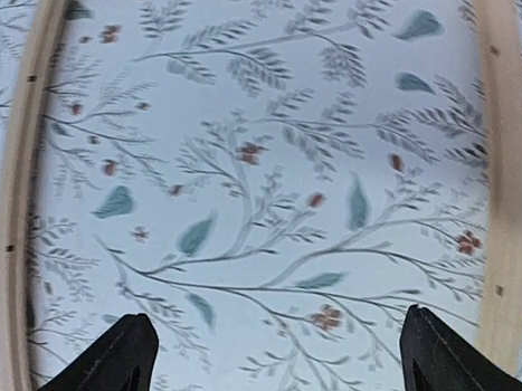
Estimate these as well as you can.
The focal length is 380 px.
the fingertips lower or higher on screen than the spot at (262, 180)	lower
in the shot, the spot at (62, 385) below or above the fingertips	below
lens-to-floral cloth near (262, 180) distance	9 inches
